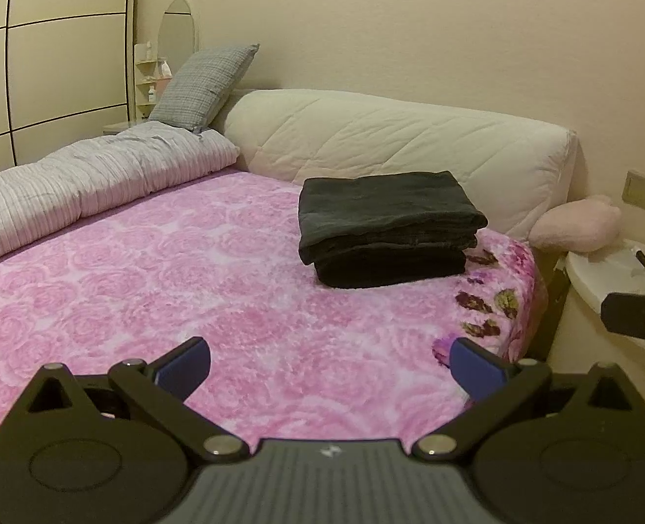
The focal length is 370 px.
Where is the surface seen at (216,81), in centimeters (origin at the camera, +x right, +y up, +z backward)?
(-38.5, 64.2, -115.0)

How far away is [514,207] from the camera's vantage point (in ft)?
2.41

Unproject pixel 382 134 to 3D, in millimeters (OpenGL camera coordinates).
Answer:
(153, 328, -888)

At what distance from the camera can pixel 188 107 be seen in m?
1.15

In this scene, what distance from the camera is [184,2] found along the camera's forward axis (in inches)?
57.86

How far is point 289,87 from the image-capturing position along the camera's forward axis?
1.27 meters

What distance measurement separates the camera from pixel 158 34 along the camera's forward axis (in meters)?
1.68

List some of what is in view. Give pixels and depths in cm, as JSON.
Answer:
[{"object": "white quilted headboard cushion", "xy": [397, 146], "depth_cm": 86.4}, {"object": "grey pillow", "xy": [202, 86], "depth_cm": 114.9}, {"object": "pink floral bed", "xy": [142, 293], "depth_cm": 58.2}, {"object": "striped rolled duvet", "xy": [69, 189], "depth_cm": 80.1}]

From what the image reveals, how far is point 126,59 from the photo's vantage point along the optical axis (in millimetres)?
1861

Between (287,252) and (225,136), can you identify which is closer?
(287,252)

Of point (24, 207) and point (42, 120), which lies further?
point (42, 120)

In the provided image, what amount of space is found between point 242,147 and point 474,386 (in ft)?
3.97

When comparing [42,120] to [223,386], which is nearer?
[223,386]

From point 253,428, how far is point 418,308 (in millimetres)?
294

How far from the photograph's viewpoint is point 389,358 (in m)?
0.43

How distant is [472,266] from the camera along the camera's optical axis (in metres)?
0.61

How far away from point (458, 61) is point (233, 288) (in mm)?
846

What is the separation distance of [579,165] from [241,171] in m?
1.05
